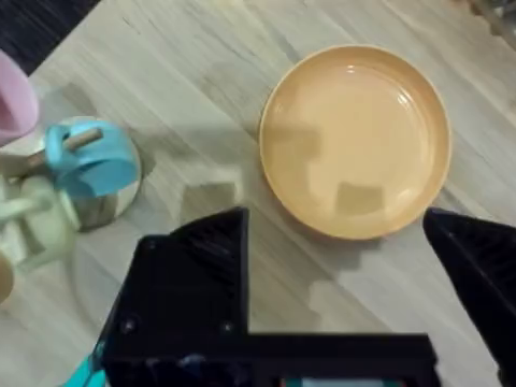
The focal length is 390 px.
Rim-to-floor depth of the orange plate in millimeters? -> 18
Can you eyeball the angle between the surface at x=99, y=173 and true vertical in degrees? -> 42
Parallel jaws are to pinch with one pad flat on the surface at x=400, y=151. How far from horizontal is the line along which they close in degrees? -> 89
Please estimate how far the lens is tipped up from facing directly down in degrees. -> 4
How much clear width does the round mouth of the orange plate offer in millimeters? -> 170
